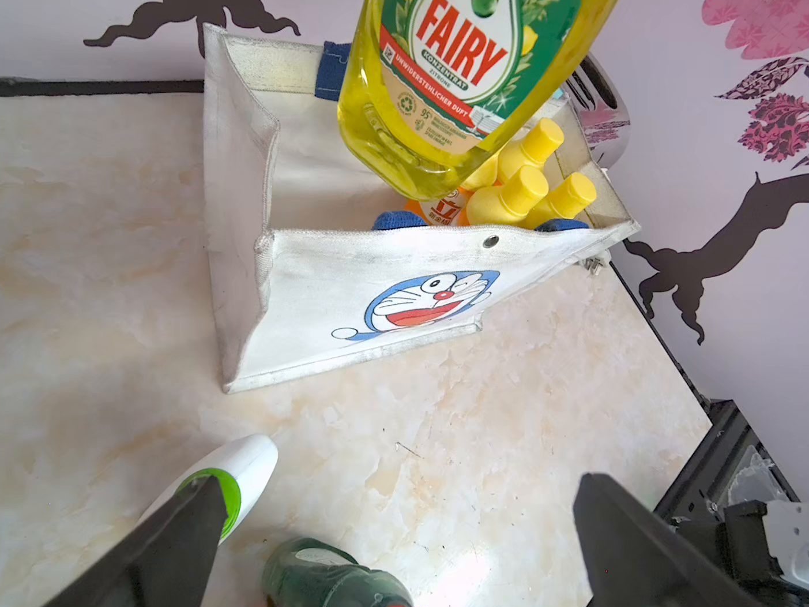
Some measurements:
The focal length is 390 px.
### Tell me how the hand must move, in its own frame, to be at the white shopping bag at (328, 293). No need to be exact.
In the end effector's frame, the offset from the fingertips to the white shopping bag at (328, 293) is 43 mm to the left, 33 mm down and 160 mm forward.

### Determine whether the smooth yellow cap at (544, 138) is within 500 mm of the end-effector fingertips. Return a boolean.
True

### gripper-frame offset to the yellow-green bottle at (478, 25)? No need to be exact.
Roughly 34 mm to the right, 104 mm up and 121 mm forward.

